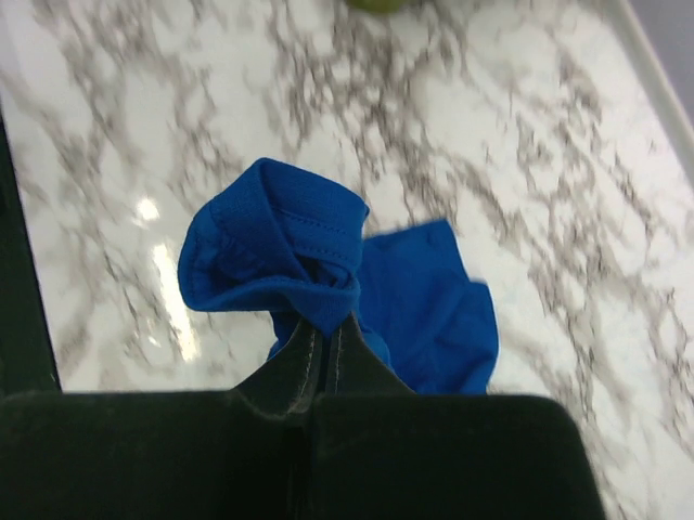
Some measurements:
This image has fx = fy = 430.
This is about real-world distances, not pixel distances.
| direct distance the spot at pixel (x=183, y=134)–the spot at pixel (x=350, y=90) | 18.9 cm |
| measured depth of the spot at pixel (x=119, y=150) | 44.4 cm |
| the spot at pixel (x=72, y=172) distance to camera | 43.6 cm |
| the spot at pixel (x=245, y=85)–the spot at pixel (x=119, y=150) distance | 15.1 cm |
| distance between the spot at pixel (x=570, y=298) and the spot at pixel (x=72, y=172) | 53.8 cm |
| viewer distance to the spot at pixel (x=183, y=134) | 45.3 cm |
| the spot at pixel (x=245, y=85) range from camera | 46.9 cm |
